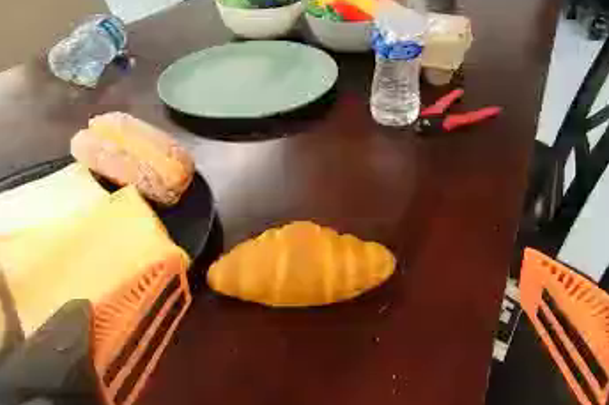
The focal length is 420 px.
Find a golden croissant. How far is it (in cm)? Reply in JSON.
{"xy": [298, 266], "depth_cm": 30.6}
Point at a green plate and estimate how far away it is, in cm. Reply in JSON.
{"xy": [252, 80], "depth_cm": 63.2}
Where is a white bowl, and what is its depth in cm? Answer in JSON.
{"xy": [255, 23], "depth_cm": 72.4}
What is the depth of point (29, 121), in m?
0.542
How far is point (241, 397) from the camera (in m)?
0.270
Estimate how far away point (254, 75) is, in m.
0.646
